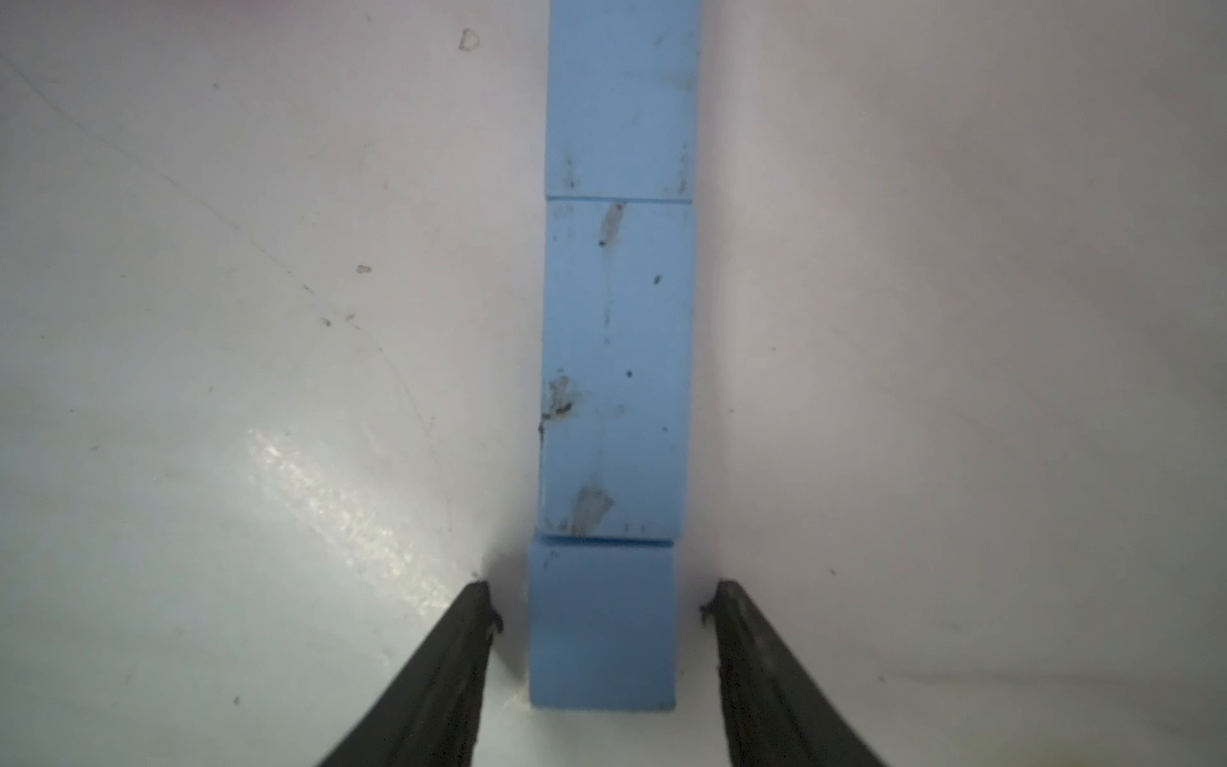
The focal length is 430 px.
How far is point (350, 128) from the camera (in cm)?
9.3
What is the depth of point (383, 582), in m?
0.098
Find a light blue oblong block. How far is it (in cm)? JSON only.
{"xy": [620, 248], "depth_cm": 8.2}
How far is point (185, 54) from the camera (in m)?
0.092
